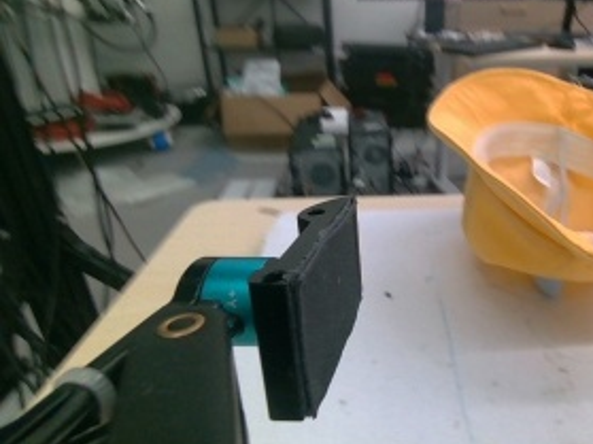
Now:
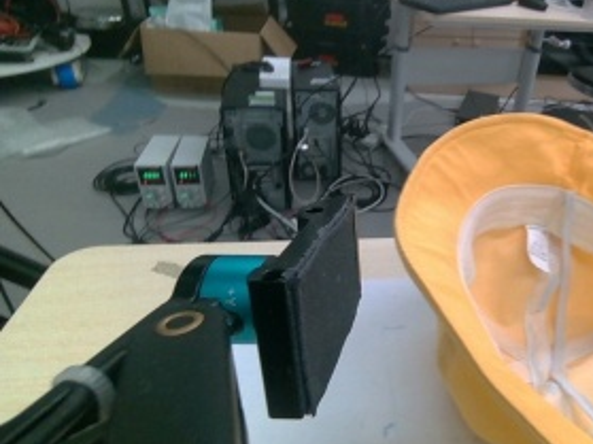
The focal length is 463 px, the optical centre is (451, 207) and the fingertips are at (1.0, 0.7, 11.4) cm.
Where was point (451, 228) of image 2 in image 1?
[470, 140]
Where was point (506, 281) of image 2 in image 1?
[518, 197]
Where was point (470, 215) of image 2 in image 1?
[484, 135]
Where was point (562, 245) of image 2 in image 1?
[560, 170]
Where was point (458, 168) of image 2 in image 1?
[473, 101]
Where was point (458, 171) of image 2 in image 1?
[473, 102]
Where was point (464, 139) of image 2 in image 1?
[476, 82]
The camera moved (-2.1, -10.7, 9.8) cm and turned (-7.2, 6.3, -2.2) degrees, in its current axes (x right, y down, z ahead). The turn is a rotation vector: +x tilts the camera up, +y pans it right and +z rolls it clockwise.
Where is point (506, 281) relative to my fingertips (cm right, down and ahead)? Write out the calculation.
Match in image 1: (518, 197)
Lens distortion: small
Corrected for the turn = (518, 197) rotated by (7.2, -6.3, 2.2) degrees = (468, 140)
Disparity in y = 140 - 281 = -141 px
Pixels from centre = 140 - 207 = -67 px
Depth = (focal length × move down - pixels from centre × move ahead) / disparity = (463 × (-10.7) - (-67) × 9.8) / (-141) = (-4954.1 - (-656.6)) / (-141) = -4297.5 / (-141) = 30.5 cm
Right of the camera = (x - centre x) × depth / focal length = (506 - 451) × 30.5 / 463 = 3.6 cm
Down from the camera = (y - centre y) × depth / focal length = (281 - 207) × 30.5 / 463 = 4.9 cm
Offset = (right, down, depth) - fingertips = (3.6, 4.9, 30.5) - (1.0, 0.7, 11.4) = (2.6, 4.2, 19.1) cm
Would closing now pinch that exact spot? no
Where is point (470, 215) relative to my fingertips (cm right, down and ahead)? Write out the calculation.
Match in image 1: (484, 135)
Lens distortion: small
Corrected for the turn = (484, 135) rotated by (7.2, -6.3, 2.2) degrees = (437, 74)
Disparity in y = 74 - 215 = -141 px
Pixels from centre = 74 - 207 = -133 px
Depth = (focal length × move down - pixels from centre × move ahead) / disparity = (463 × (-10.7) - (-133) × 9.8) / (-141) = (-4954.1 - (-1303.4)) / (-141) = -3650.7 / (-141) = 25.9 cm
Right of the camera = (x - centre x) × depth / focal length = (470 - 451) × 25.9 / 463 = 1.1 cm
Down from the camera = (y - centre y) × depth / focal length = (215 - 207) × 25.9 / 463 = 0.4 cm
Offset = (right, down, depth) - fingertips = (1.1, 0.4, 25.9) - (1.0, 0.7, 11.4) = (0.1, -0.3, 14.5) cm
Would closing now pinch that exact spot? no
